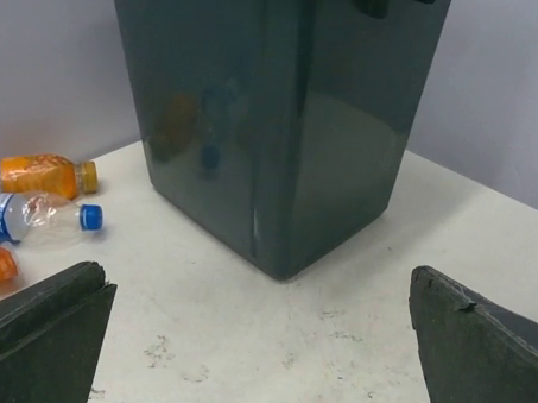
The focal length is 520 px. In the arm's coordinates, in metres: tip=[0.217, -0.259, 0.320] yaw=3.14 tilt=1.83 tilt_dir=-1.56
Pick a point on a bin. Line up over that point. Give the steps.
Bin: pixel (282, 16)
Where the gripper would land: below the image
Error right in the image ≈ 0.009 m
Error up in the image ≈ 0.279 m
Image right, in the arm's axes = (cos(yaw), sin(yaw)) = (cos(3.14), sin(3.14)) = (-1.000, 0.002)
Image up, in the arm's axes = (-sin(yaw), cos(yaw)) = (-0.002, -1.000)
Move = error right × image right + error up × image up = 0.009 × (-1.000, 0.002) + 0.279 × (-0.002, -1.000) = (-0.010, -0.279) m
Target = tip + move = (0.217, -0.259) + (-0.010, -0.279) = (0.207, -0.538) m
Length of the move = √((-0.010)² + (-0.279)²) = 0.279 m
Lined up already (within 0.02 m)? 0.279 ≥ 0.02, so no
